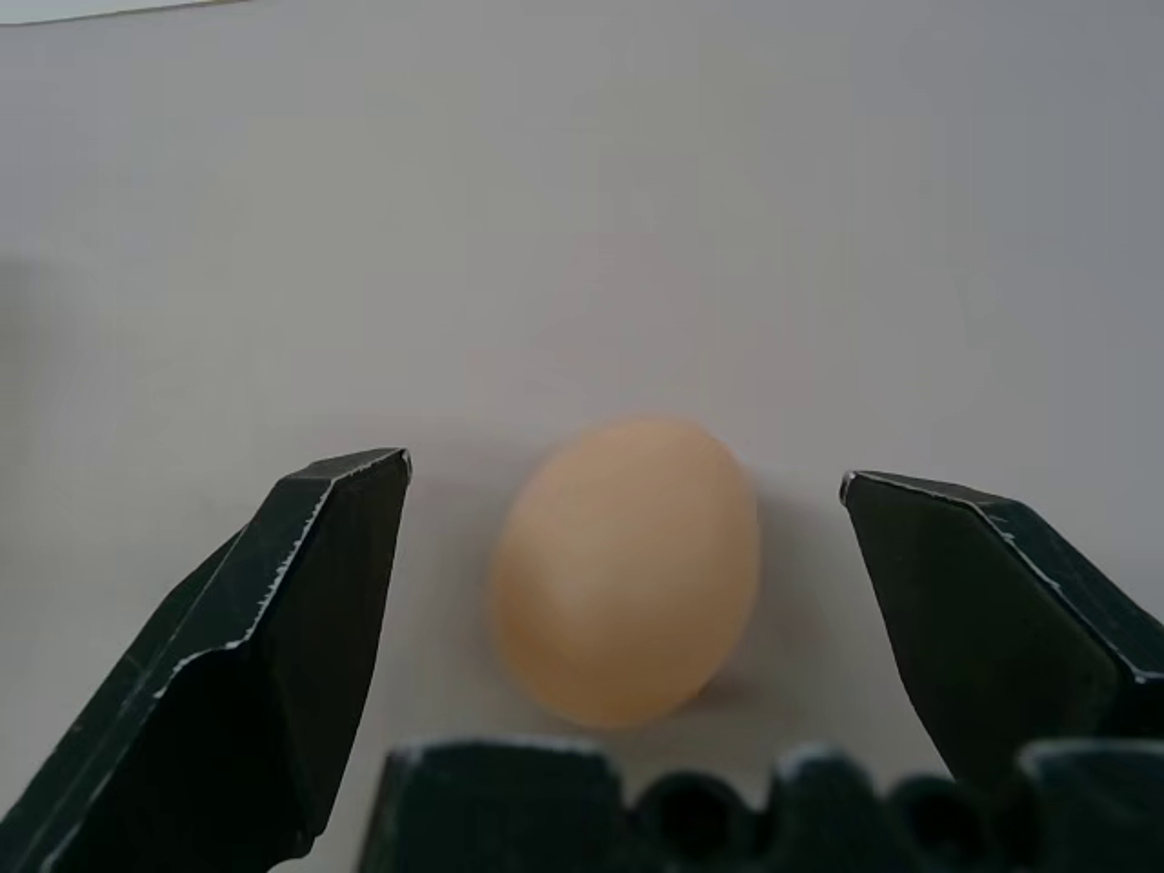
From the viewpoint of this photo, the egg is four inches away.
